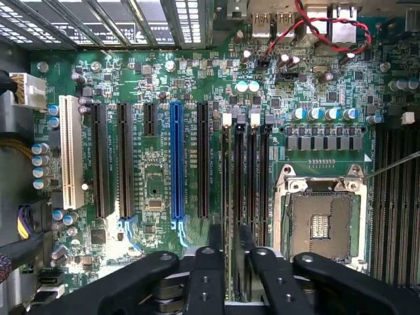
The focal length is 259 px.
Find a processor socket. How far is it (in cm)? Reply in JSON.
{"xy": [321, 221], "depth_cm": 21.2}
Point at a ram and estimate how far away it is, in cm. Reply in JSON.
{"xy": [226, 191], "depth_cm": 20.9}
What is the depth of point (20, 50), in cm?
19.6
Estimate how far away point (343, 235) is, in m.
0.213
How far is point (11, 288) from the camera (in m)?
0.201
